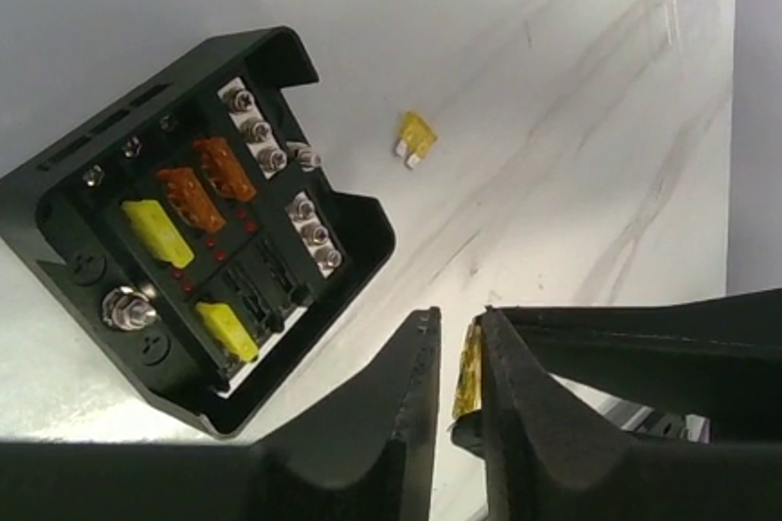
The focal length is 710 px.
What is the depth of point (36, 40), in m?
0.18
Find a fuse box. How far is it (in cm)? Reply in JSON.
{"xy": [190, 229], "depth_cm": 18.7}
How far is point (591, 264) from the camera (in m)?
0.44
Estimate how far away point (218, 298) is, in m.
0.20
